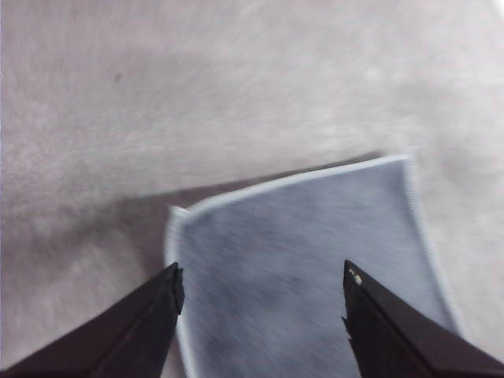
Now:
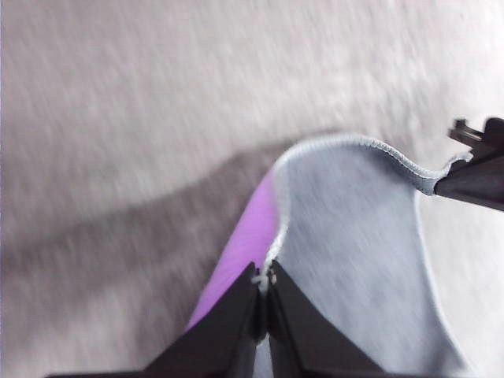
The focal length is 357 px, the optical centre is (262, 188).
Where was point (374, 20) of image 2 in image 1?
[360, 91]
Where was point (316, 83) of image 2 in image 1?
[308, 135]
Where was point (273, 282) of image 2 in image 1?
on the gripper
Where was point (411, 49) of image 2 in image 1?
[401, 110]
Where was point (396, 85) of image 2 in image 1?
[388, 137]
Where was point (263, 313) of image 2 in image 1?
on the gripper
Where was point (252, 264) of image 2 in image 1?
on the gripper
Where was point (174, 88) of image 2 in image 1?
[198, 138]
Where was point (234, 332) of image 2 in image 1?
on the gripper
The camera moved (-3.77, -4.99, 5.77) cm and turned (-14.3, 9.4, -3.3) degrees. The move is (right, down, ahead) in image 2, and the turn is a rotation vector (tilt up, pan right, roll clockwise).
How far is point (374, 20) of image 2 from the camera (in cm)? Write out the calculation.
In image 1: (360, 91)
Lens distortion: small
With the camera's turn undone = (360, 91) rotated by (14.3, -9.4, 3.3) degrees = (314, -4)
Disparity in x = 314 - 374 = -60 px
Pixels from centre = 314 - 262 = 52 px
Depth = (focal length × move right - pixels from centre × move ahead) / disparity = (357 × (-3.77) - 52 × 5.77) / (-60) = (-1345.89 - 300.04) / (-60) = -1645.93 / (-60) = 27.4 cm
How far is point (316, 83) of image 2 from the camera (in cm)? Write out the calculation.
In image 1: (308, 135)
Lens distortion: small
With the camera's turn undone = (308, 135) rotated by (14.3, -9.4, 3.3) degrees = (256, 40)
Disparity in x = 256 - 316 = -60 px
Pixels from centre = 256 - 262 = -6 px
Depth = (focal length × move right - pixels from centre × move ahead) / disparity = (357 × (-3.77) - (-6) × 5.77) / (-60) = (-1345.89 - (-34.62)) / (-60) = -1311.27 / (-60) = 21.9 cm
